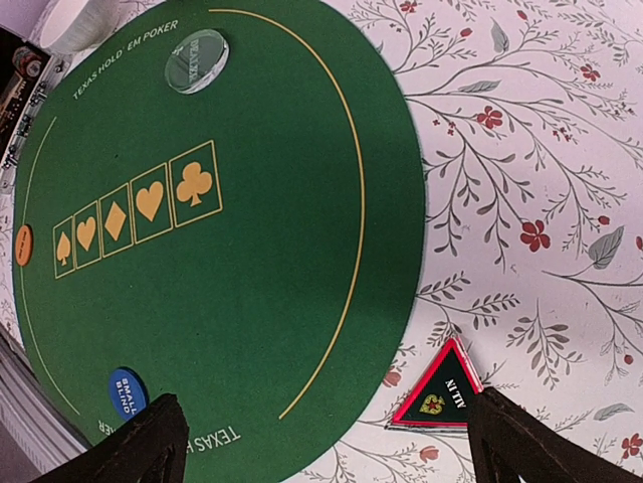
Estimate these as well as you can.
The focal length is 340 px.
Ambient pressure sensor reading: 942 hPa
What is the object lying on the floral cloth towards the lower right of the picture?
It is a triangular poker marker labelled "ALL IN".
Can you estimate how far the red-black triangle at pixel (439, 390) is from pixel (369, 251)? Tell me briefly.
Somewhere around 0.090 m.
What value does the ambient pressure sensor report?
The ambient pressure sensor reports 942 hPa.
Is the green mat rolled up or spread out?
Spread out flat
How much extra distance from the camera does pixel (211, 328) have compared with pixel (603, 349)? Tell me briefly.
About 0.069 m further away.
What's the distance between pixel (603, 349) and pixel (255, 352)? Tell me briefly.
Looks like 0.216 m.
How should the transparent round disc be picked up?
Gently, by its edges
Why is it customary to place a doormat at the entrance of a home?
A doormat allows people to wipe dirt and moisture from their shoes before entering.
